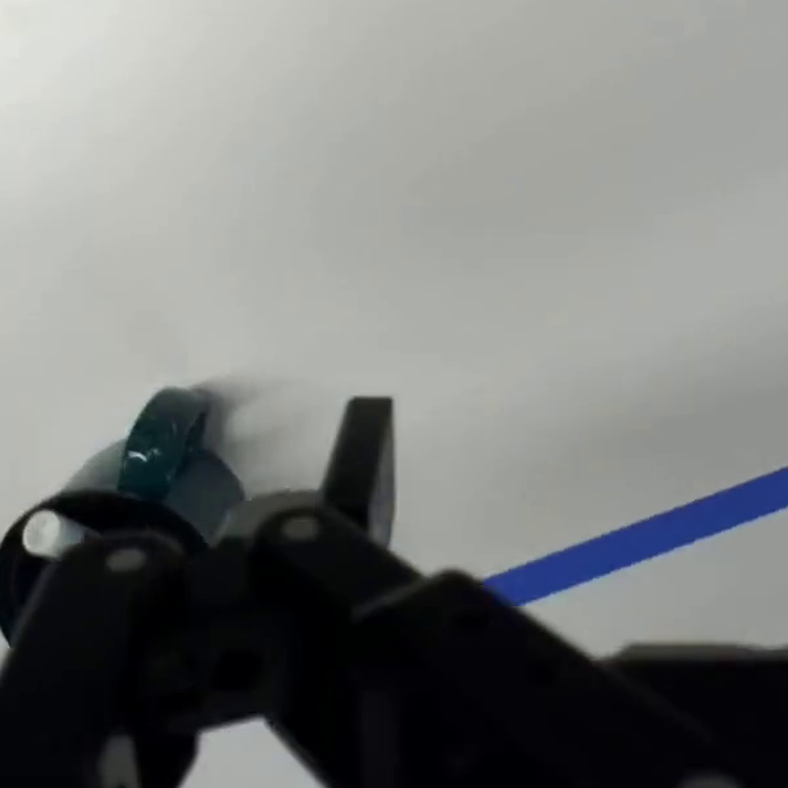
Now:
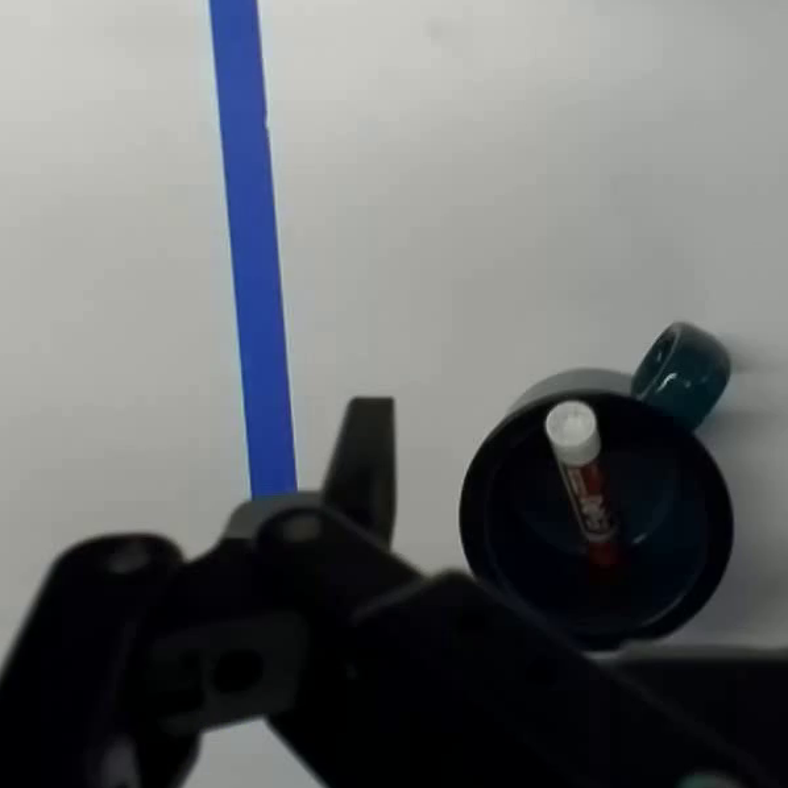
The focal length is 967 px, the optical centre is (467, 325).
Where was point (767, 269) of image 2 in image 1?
[235, 315]
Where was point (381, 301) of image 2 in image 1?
out of view
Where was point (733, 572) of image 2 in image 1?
hidden
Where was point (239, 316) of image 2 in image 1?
out of view
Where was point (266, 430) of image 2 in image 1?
out of view
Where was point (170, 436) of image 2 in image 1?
out of view
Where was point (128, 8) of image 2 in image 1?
out of view
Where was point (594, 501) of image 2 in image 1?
hidden
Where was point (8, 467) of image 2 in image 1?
out of view
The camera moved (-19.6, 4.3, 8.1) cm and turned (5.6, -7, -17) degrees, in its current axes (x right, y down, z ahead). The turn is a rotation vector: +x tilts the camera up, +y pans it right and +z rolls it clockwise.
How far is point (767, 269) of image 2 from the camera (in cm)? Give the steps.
Match in image 1: (235, 315)
Lens distortion: small
Without the rotation = (235, 315) rotated by (-5.6, 7, 17) degrees = (354, 359)
Disparity in x = 354 - 767 = -413 px
Pixels from centre = 354 - 467 = -113 px
Depth = (focal length * move right - pixels from centre * move ahead) / disparity = (967 * (-19.6) - (-113) * 8.1) / (-413) = (-18953.2 - (-915.3)) / (-413) = -18037.9 / (-413) = 43.7 cm
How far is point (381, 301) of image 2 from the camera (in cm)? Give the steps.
Match in image 1: out of view, so can't triangulate
Depth by eye: about 46.0 cm
